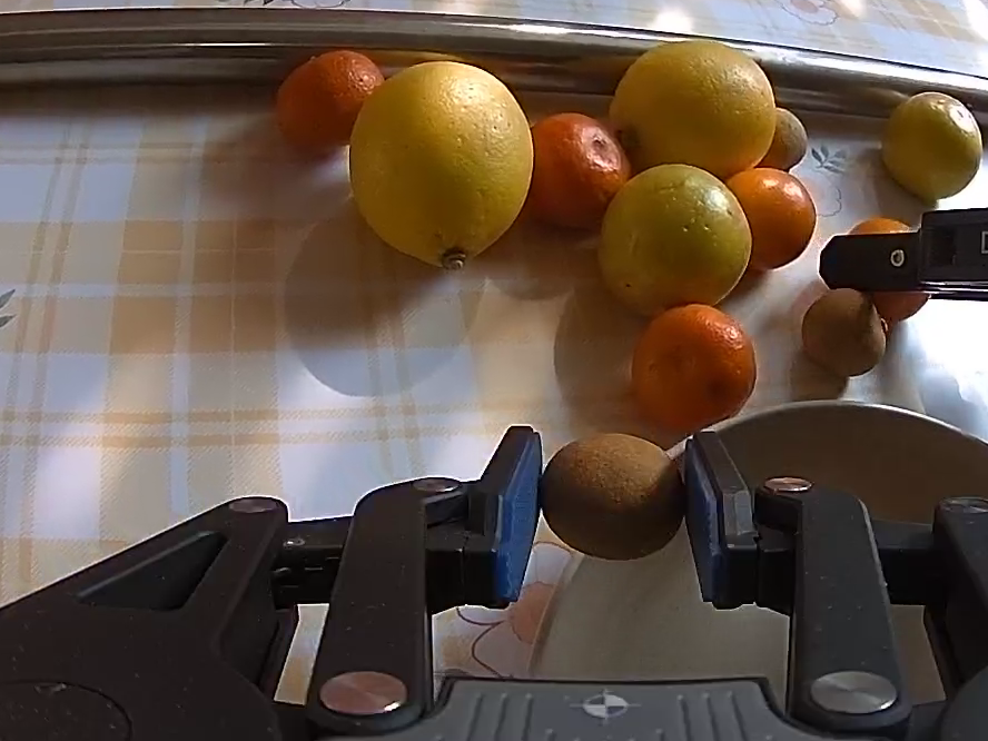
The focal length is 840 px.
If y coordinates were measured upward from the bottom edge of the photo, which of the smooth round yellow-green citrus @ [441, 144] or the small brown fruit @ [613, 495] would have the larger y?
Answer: the smooth round yellow-green citrus
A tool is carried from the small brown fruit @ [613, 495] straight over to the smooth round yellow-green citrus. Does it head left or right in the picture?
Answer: left
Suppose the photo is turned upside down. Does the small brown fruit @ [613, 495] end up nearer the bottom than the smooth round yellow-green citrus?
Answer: no
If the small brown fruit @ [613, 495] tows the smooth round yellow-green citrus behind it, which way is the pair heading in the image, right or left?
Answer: right
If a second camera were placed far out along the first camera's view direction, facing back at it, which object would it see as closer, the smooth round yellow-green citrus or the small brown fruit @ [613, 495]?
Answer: the smooth round yellow-green citrus
